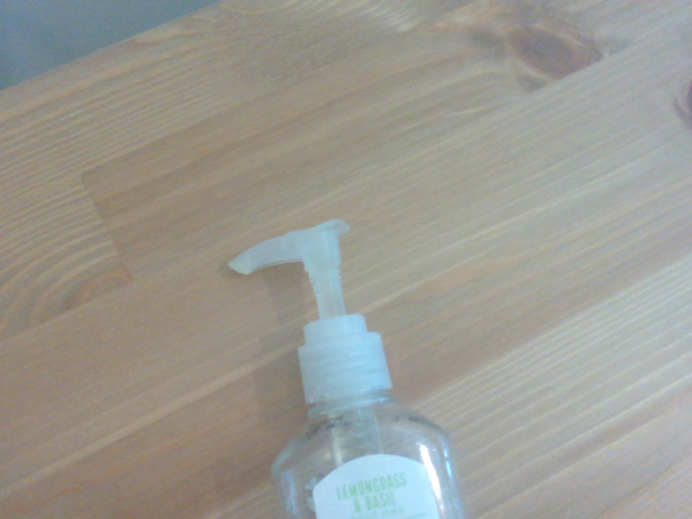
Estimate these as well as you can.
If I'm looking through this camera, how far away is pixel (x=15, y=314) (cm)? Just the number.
22.4

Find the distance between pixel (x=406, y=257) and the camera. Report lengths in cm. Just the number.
23.7

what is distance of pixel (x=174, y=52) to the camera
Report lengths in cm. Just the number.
25.2

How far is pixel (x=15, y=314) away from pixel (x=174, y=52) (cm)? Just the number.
11.2

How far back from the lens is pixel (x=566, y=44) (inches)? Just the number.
10.4

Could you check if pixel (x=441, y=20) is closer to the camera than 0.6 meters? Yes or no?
yes

